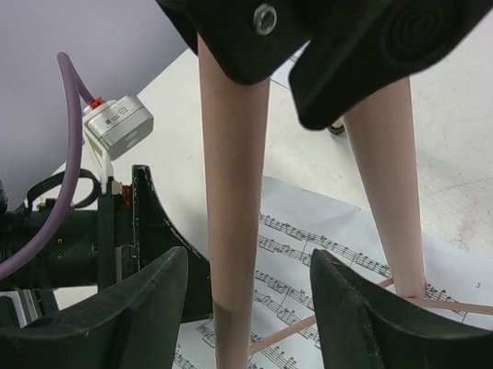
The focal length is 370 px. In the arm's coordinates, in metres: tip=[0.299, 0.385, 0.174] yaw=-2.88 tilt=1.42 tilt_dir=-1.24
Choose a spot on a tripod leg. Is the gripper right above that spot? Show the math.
Tripod leg: pixel (379, 123)
Spot straight below the gripper: (337, 337)
Offset right in the image ≈ 0.059 m
Offset up in the image ≈ 0.009 m
Image right, in the arm's axes = (cos(yaw), sin(yaw)) = (cos(-2.88), sin(-2.88)) = (-0.966, -0.259)
Image up, in the arm's axes = (-sin(yaw), cos(yaw)) = (0.259, -0.966)
Move = offset right * image right + offset up * image up = 0.059 * (-0.966, -0.259) + 0.009 * (0.259, -0.966) = (-0.055, -0.024) m
Target = tip + move = (0.299, 0.385) + (-0.055, -0.024) = (0.244, 0.361) m
Distance to move = sqrt((-0.055)^2 + (-0.024)^2) = 0.060 m
Lined up (within 0.02 m)? 0.060 >= 0.02, so no
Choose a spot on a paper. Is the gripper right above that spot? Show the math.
Paper: pixel (301, 221)
Spot straight below the gripper: (337, 337)
Offset right in the image ≈ -0.020 m
Offset up in the image ≈ 0.106 m
Image right, in the arm's axes = (cos(yaw), sin(yaw)) = (cos(-2.88), sin(-2.88)) = (-0.966, -0.259)
Image up, in the arm's axes = (-sin(yaw), cos(yaw)) = (0.259, -0.966)
Move = offset right * image right + offset up * image up = -0.020 * (-0.966, -0.259) + 0.106 * (0.259, -0.966) = (0.047, -0.097) m
Target = tip + move = (0.299, 0.385) + (0.047, -0.097) = (0.346, 0.288) m
Distance to move = sqrt(0.047^2 + (-0.097)^2) = 0.108 m
Lined up (within 0.02 m)? 0.108 >= 0.02, so no
